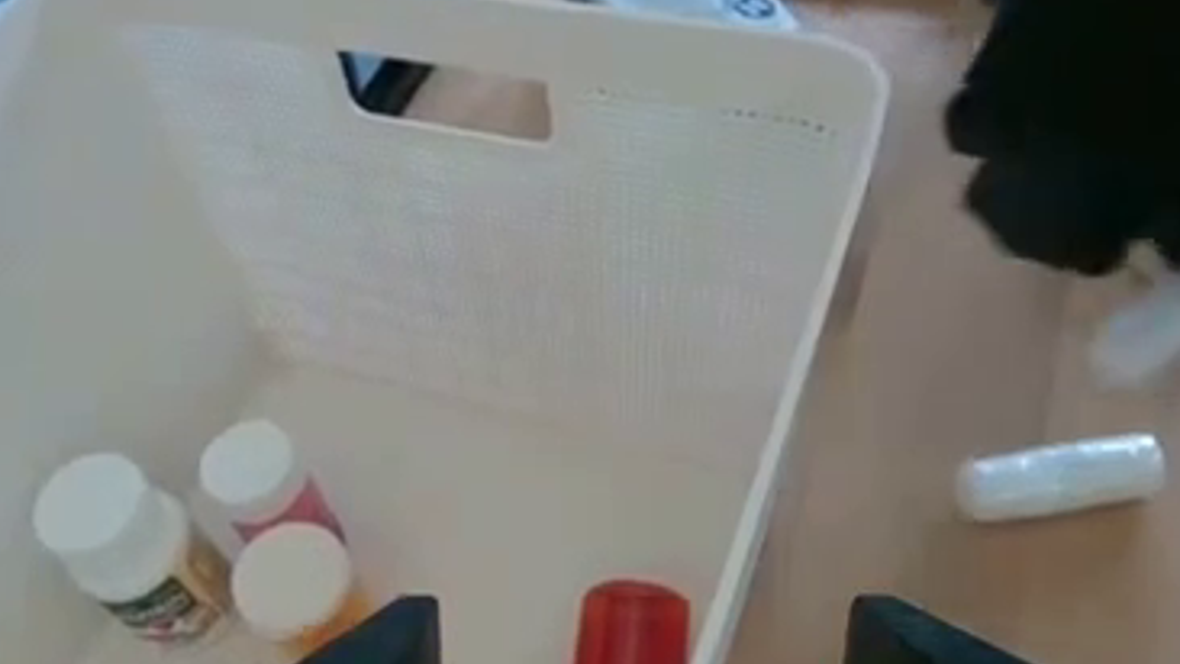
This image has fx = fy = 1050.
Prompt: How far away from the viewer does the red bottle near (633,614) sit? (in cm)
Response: Around 40.4 centimeters.

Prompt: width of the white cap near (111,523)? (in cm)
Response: Probably around 5.8 centimeters.

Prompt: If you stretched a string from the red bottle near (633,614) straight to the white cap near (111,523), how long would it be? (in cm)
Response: 20.1 centimeters

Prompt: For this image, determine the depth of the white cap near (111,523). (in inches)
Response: That's 15.4 inches.

